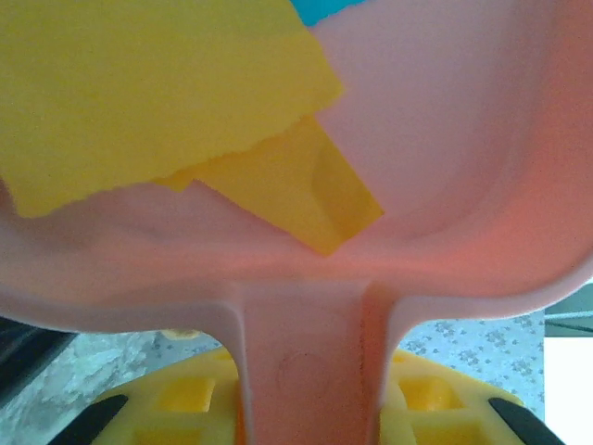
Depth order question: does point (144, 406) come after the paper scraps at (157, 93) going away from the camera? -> no
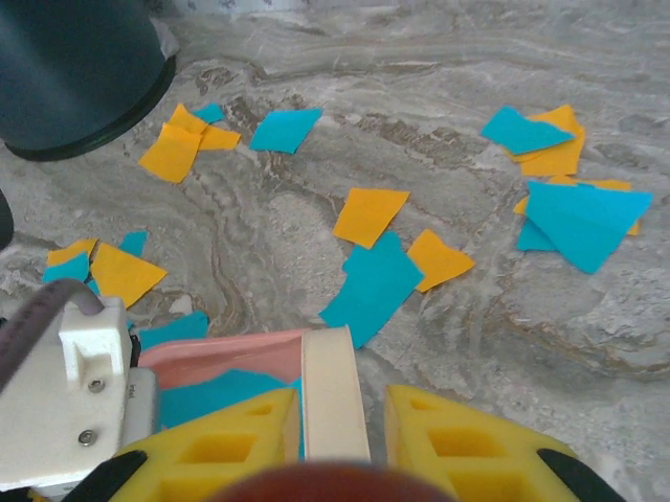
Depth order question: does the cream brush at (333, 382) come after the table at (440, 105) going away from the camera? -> no
